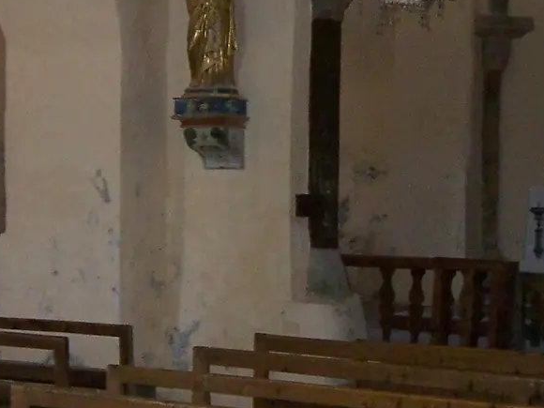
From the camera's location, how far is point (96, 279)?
295 inches

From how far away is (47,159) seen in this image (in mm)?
7661

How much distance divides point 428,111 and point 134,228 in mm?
4821

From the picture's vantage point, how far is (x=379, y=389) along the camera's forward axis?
16.7 feet

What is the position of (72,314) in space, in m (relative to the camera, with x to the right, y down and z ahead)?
(-1.32, 0.73, 7.59)

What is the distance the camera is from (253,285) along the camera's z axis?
7.64 m

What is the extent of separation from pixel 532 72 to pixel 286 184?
17.6 feet

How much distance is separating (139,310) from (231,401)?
2.83ft

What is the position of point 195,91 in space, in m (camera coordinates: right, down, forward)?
(-0.50, -0.73, 7.49)

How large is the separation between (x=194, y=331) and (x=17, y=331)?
137cm

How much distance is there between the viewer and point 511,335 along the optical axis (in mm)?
8162

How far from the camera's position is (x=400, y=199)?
11.6 metres

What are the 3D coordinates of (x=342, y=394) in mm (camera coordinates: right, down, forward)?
(270, 726, 4389)

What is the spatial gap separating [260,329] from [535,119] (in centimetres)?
546

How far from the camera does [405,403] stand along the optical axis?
433 centimetres

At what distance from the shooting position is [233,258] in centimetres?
771

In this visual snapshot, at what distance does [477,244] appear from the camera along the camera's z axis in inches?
462

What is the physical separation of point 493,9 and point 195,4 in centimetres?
515
